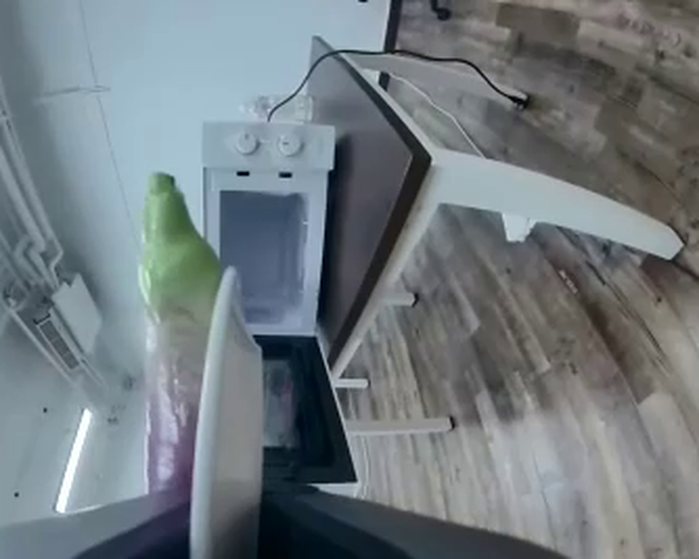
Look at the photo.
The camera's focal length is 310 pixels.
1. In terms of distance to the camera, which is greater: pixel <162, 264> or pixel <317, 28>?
pixel <317, 28>
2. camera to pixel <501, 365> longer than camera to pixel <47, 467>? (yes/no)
no
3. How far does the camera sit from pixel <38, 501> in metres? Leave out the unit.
1.88
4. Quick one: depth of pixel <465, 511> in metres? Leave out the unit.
1.17
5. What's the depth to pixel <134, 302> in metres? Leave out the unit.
3.17
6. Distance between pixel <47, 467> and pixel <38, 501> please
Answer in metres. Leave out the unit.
0.43
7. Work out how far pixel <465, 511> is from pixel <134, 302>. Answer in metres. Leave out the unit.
3.73
